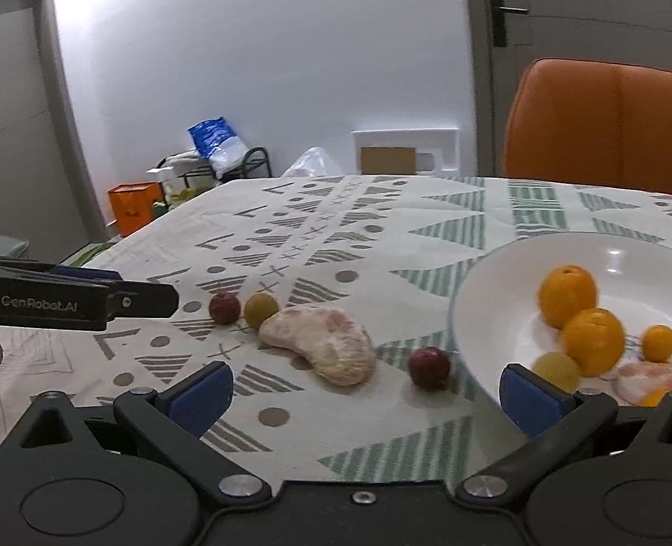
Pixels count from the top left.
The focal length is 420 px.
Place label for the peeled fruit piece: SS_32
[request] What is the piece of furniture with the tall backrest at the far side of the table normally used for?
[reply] Sitting on
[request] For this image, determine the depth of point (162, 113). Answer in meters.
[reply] 2.16m or so.
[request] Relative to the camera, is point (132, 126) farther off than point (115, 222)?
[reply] nope
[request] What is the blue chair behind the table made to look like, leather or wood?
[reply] The chair is orange-brown, not blue; it looks like leather.
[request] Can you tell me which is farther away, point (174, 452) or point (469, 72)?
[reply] Point (469, 72) is more distant.
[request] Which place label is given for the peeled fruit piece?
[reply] SS_32
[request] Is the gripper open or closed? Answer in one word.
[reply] Open
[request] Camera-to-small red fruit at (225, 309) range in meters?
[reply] That's 0.31m.
